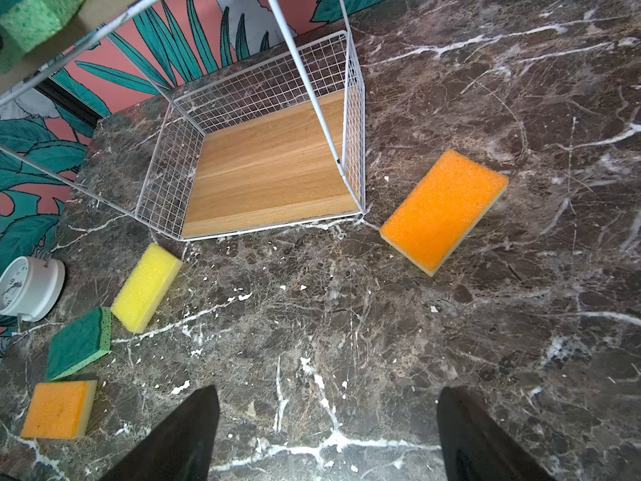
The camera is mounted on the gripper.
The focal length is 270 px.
How much depth separates the point at column 579, row 456 from the point at column 632, row 98?
a. 2.8 inches
b. 4.5 inches
c. 7.2 inches
d. 11.5 inches
a
How much depth separates the worktop near column 568, row 312 from the point at column 555, row 19?
a. 2.0 inches
b. 4.0 inches
c. 0.5 inches
d. 1.0 inches
b
How much depth separates the point at column 505, row 430 from the point at column 82, row 174?
a. 18.0 inches
b. 9.6 inches
a
Need to know if the point at column 321, row 339 is further from the camera than the point at column 67, row 321.
a. No
b. Yes
a
Measure how far the worktop near column 568, row 312 and the point at column 67, row 321 are from each other.
a. 28.7 inches
b. 7.1 inches
c. 14.3 inches
a
how far away is the point at column 632, row 98 from the point at column 321, row 339
a. 9.1 inches
b. 15.2 inches
c. 25.4 inches
d. 42.5 inches
b
